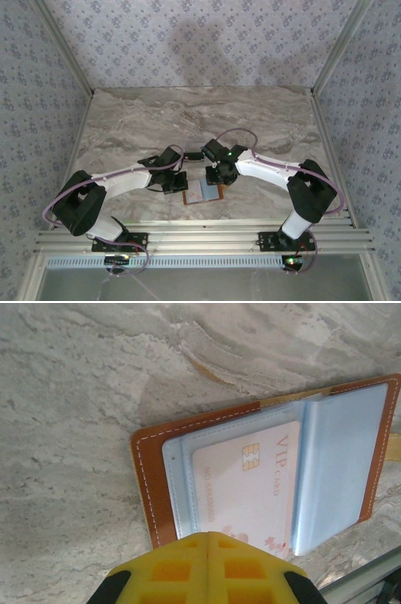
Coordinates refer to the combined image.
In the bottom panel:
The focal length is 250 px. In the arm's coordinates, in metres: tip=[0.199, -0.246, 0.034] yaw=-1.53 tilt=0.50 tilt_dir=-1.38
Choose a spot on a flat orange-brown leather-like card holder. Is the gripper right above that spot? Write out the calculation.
Flat orange-brown leather-like card holder: at (150, 478)
Spot straight below the gripper: (192, 527)
Gap right in the image ≈ -0.015 m
Gap up in the image ≈ 0.025 m
Image right, in the arm's axes = (cos(yaw), sin(yaw)) = (cos(-1.53), sin(-1.53)) = (0.041, -0.999)
Image up, in the arm's axes = (-sin(yaw), cos(yaw)) = (0.999, 0.041)
Move = gap right · image right + gap up · image up = -0.015 · (0.041, -0.999) + 0.025 · (0.999, 0.041) = (0.024, 0.016) m
New position = tip + move = (0.199, -0.246) + (0.024, 0.016) = (0.223, -0.230) m
Length of the move = √(0.024² + 0.016²) = 0.029 m
Lined up (within 0.02 m)? 0.029 ≥ 0.02, so no
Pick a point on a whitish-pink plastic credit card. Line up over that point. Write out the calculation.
Whitish-pink plastic credit card: at (244, 485)
Spot straight below the gripper: (192, 527)
Gap right in the image ≈ 0.026 m
Gap up in the image ≈ 0.014 m
Image right, in the arm's axes = (cos(yaw), sin(yaw)) = (cos(-1.53), sin(-1.53)) = (0.041, -0.999)
Image up, in the arm's axes = (-sin(yaw), cos(yaw)) = (0.999, 0.041)
Move = gap right · image right + gap up · image up = 0.026 · (0.041, -0.999) + 0.014 · (0.999, 0.041) = (0.015, -0.025) m
New position = tip + move = (0.199, -0.246) + (0.015, -0.025) = (0.214, -0.271) m
Length of the move = √(0.015² + (-0.025)²) = 0.029 m
Lined up already (within 0.02 m)? 0.029 ≥ 0.02, so no
